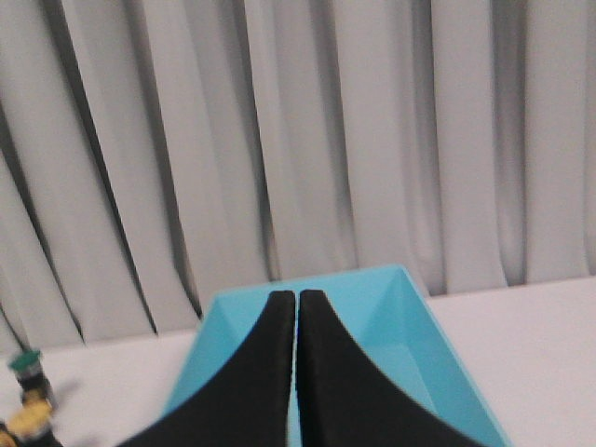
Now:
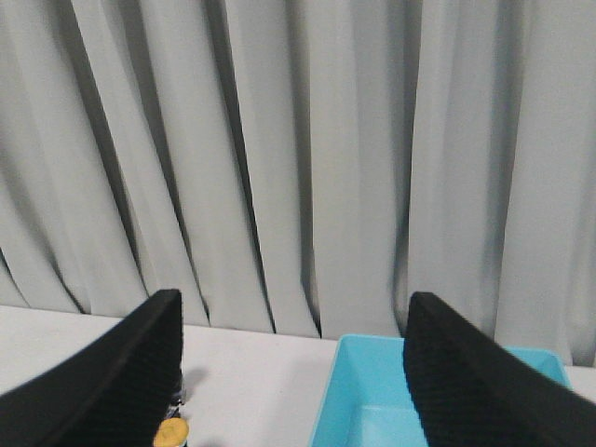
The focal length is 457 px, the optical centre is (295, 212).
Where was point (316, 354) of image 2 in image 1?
hidden
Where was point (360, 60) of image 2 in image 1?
[193, 32]
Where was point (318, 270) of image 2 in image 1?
[188, 250]
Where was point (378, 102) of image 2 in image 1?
[217, 72]
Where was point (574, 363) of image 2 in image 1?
[430, 294]
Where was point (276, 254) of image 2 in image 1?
[143, 241]
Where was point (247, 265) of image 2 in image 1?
[114, 261]
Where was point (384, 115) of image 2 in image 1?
[224, 83]
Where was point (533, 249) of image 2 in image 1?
[373, 188]
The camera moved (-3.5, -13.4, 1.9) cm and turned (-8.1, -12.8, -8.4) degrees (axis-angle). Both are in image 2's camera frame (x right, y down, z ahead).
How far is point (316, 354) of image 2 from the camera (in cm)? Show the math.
Same point in image 1: hidden, so can't triangulate
Estimated depth ≈ 68.4 cm
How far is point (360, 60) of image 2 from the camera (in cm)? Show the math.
Same point in image 1: (193, 32)
Lens distortion: small
With the camera's turn undone = (193, 32) rotated by (8.1, 12.8, 8.4) degrees = (327, -50)
Parallax in y = -50 − 60 = -110 px
Pixels from centre = -50 − 212 = -262 px
Depth = (focal length × move down − pixels from centre × move ahead) / parallax = (457 × (-13.4) − (-262) × 1.9) / (-110) = (-6123.8 − (-497.8)) / (-110) = -5626 / (-110) = 51.1 cm
